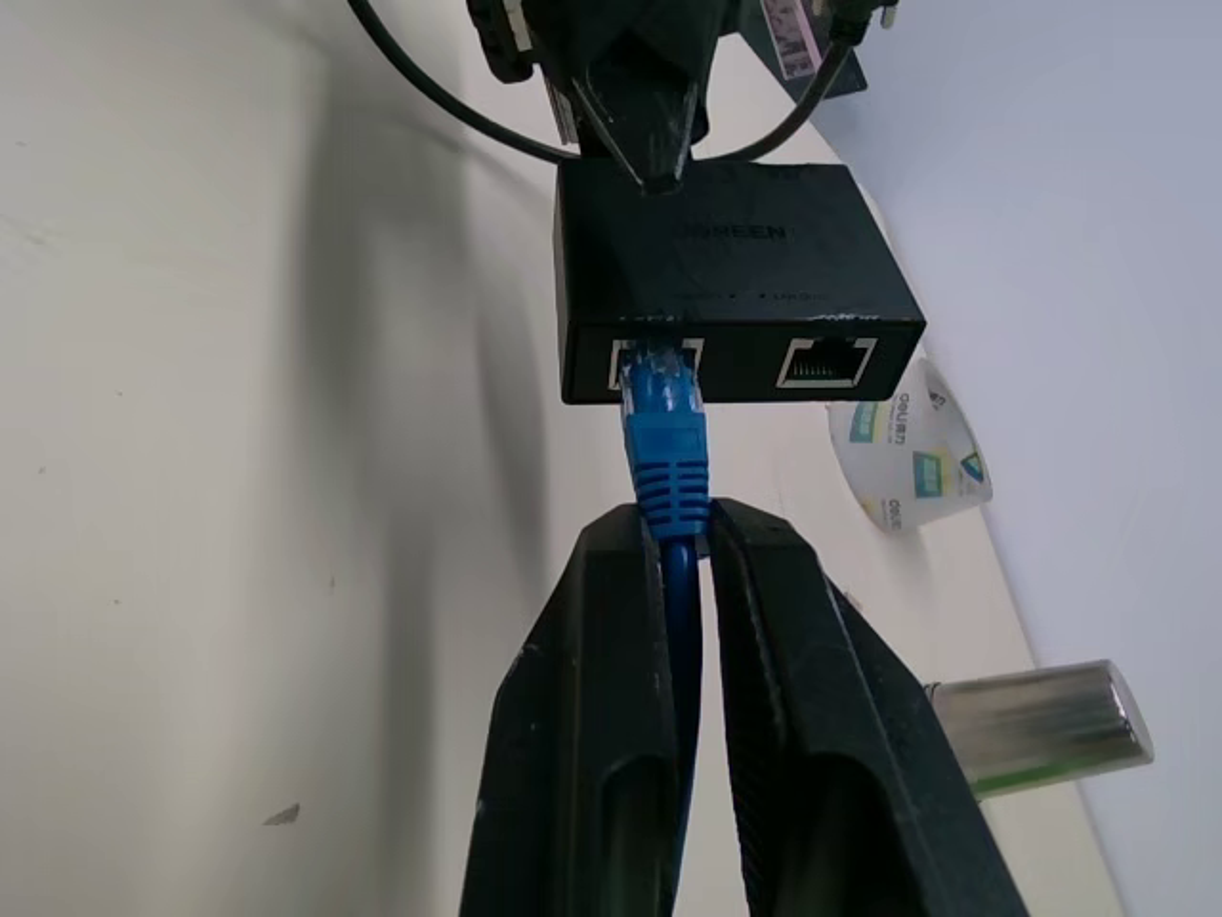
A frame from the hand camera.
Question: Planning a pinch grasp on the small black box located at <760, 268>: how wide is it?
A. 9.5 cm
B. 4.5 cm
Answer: B

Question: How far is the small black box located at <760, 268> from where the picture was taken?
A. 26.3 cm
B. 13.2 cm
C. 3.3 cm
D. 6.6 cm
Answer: B

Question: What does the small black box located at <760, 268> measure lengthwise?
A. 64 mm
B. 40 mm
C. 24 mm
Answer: A

